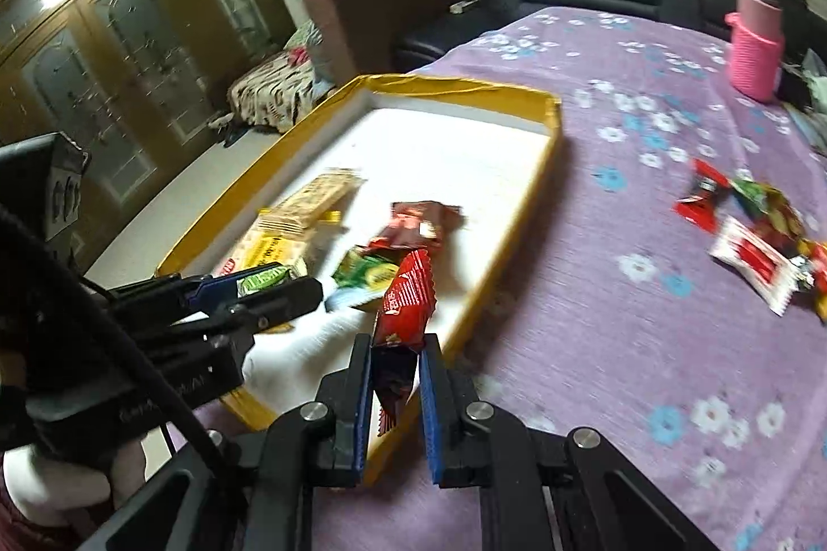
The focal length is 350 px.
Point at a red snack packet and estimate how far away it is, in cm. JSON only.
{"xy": [405, 304], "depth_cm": 11.2}
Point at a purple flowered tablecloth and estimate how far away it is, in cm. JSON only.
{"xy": [627, 324], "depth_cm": 16.3}
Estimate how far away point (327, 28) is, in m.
1.108
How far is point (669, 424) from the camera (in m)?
0.121
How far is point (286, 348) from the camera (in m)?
0.210
